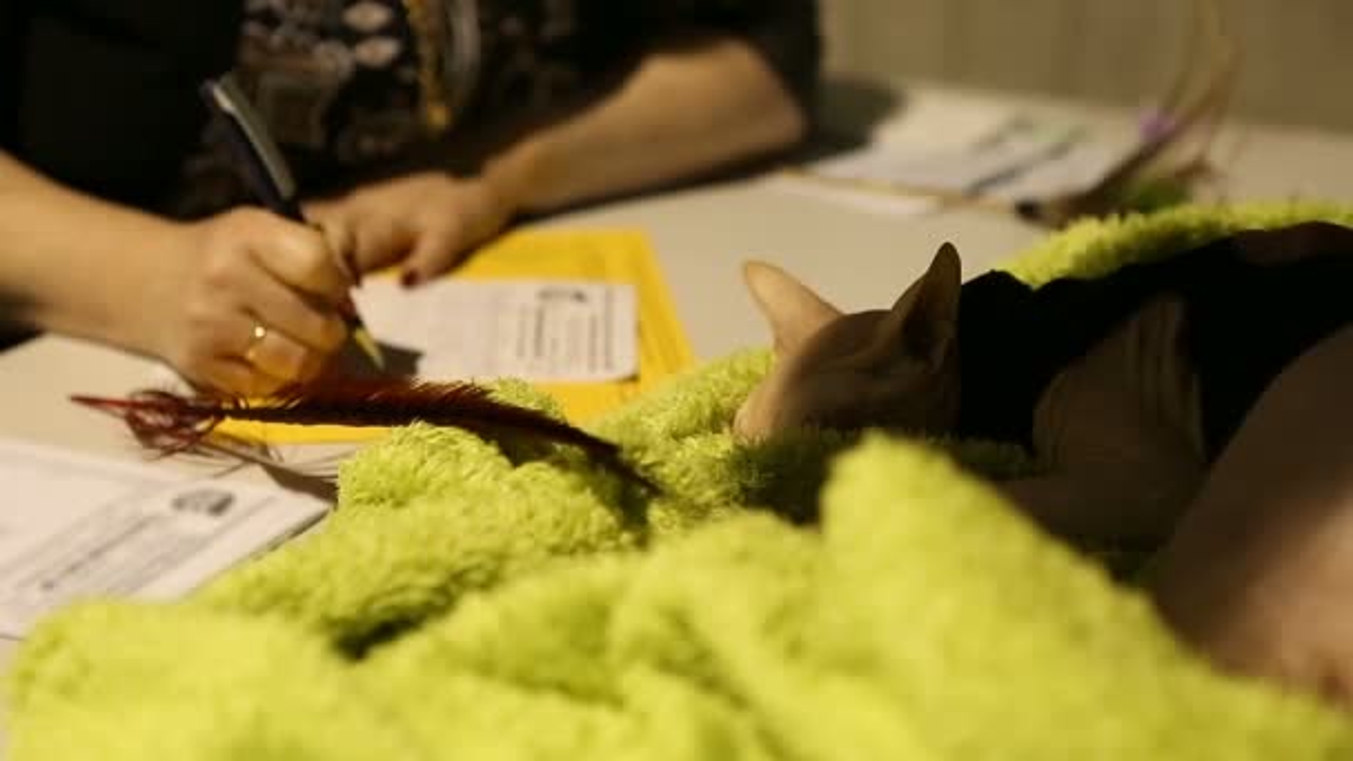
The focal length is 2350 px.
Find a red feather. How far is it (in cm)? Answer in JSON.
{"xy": [348, 410], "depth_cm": 95.7}
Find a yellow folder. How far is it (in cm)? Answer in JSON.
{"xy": [552, 265], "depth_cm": 132.3}
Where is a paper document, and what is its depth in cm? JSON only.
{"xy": [973, 165], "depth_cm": 149.2}
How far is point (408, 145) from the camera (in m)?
1.38
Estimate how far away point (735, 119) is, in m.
1.49
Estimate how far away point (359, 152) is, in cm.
135.2
